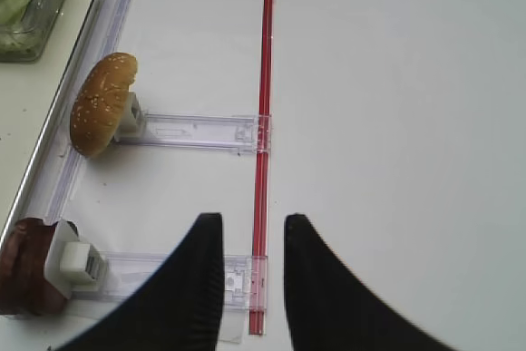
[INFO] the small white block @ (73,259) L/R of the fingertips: Left.
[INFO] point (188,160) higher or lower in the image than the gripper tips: Higher.
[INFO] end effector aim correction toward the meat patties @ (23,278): Left 14.1 centimeters, down 11.4 centimeters.
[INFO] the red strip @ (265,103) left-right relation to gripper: Right.
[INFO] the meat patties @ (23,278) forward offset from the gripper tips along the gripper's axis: 12.3 centimeters.
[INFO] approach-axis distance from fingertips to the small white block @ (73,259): 14.0 centimeters.
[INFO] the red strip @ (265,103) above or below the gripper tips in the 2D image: Above.
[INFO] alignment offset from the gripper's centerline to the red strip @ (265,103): Right 1.2 centimeters, down 6.3 centimeters.
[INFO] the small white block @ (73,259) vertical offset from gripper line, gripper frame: Down 11.3 centimeters.
